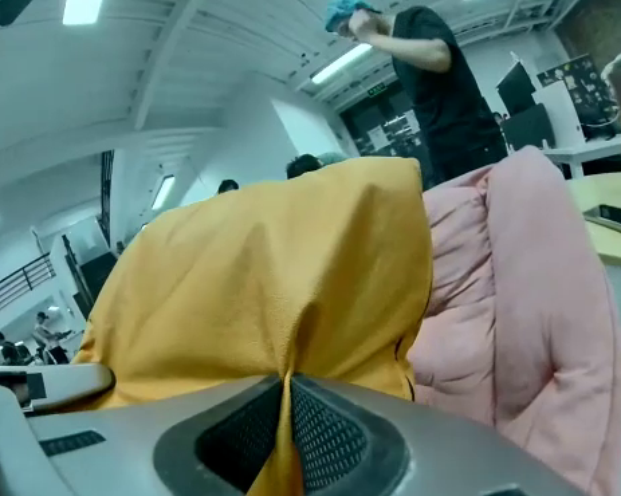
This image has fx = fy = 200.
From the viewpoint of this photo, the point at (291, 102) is 2563 mm away.
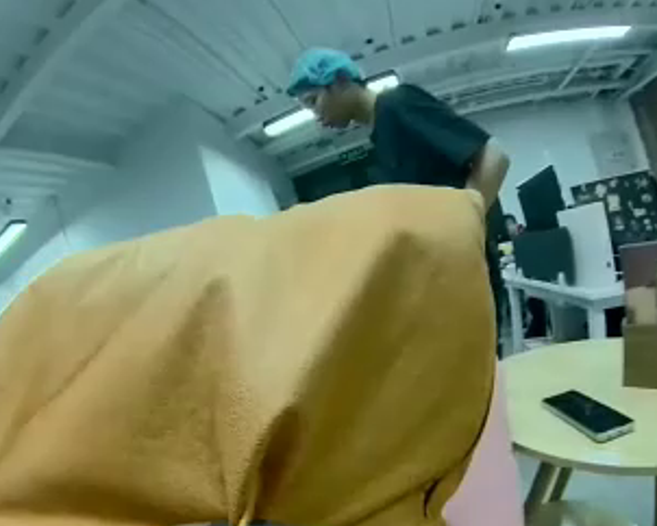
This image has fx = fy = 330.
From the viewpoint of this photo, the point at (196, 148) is 2575 mm away.
